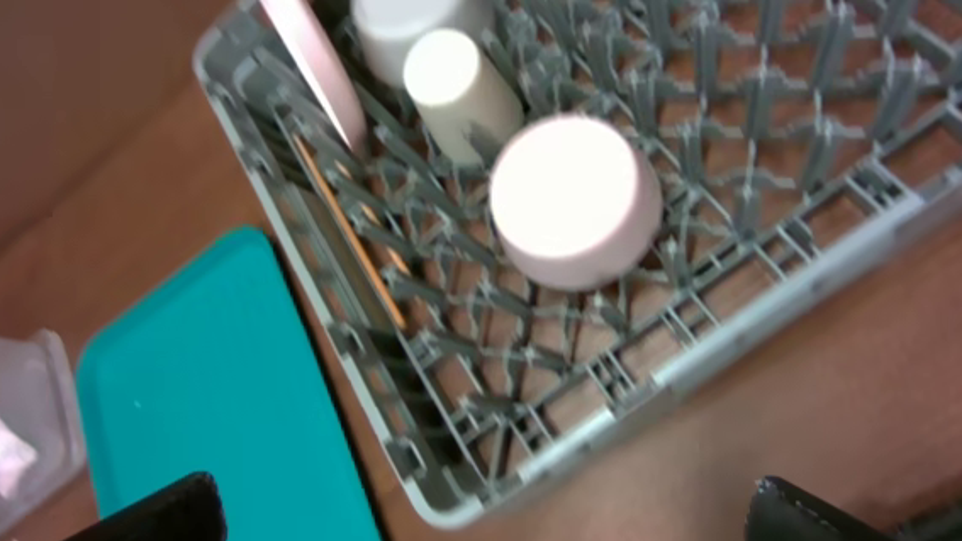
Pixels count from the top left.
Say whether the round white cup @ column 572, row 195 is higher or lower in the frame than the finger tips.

Higher

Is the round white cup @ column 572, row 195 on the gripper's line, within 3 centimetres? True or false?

False

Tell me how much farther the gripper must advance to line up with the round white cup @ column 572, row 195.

About 27.4 centimetres

